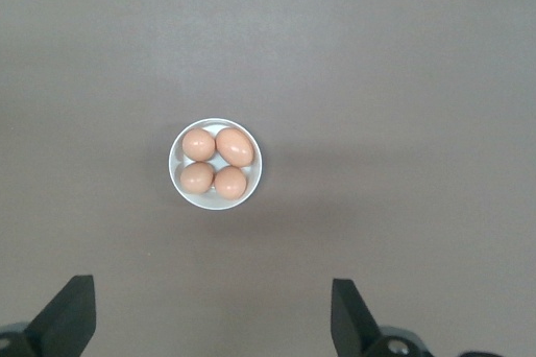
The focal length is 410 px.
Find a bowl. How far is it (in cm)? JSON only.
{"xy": [210, 199], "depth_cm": 53.0}
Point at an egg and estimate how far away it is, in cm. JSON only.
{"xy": [233, 144], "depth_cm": 51.4}
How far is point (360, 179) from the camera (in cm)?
56.4
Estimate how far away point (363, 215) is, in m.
0.571
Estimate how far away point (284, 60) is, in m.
0.541
